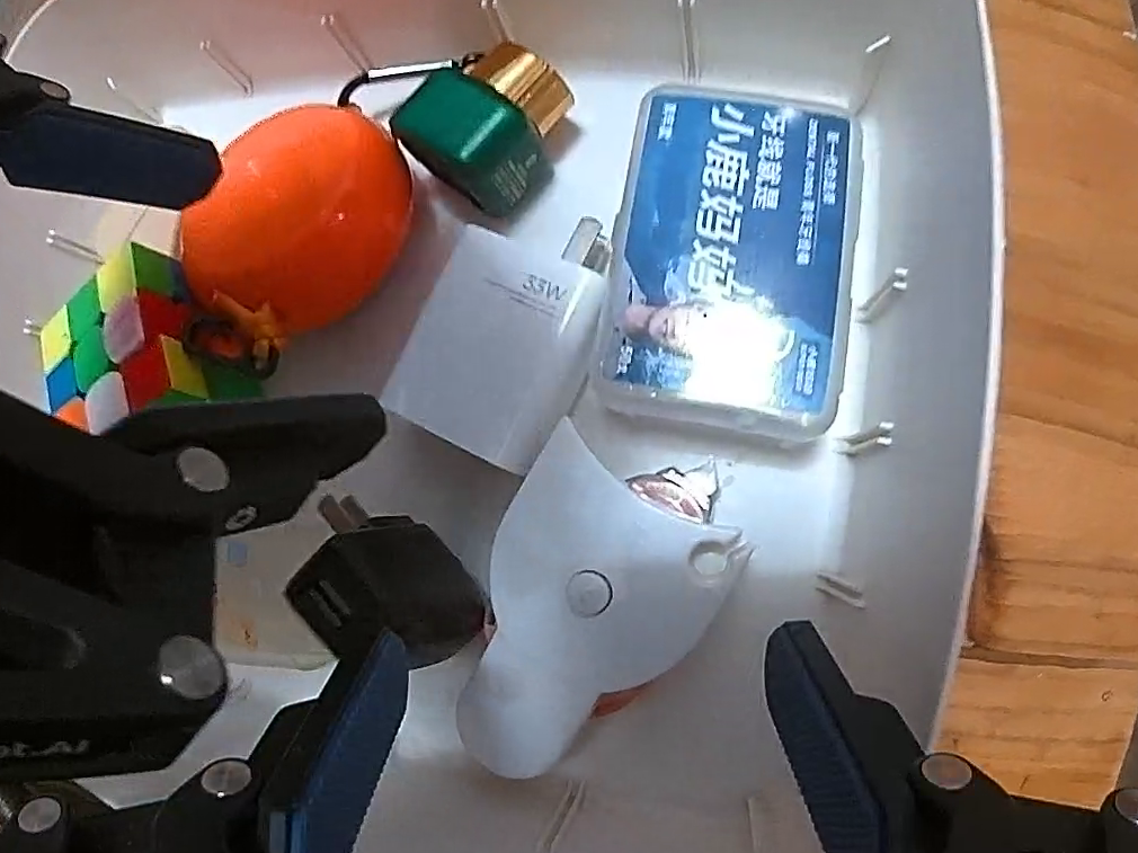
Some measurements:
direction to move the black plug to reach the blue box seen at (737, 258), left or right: right
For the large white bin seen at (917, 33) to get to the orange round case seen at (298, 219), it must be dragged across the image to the left.
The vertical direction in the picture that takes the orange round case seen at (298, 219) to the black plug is down.
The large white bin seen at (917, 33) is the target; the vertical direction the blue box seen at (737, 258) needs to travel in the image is up.
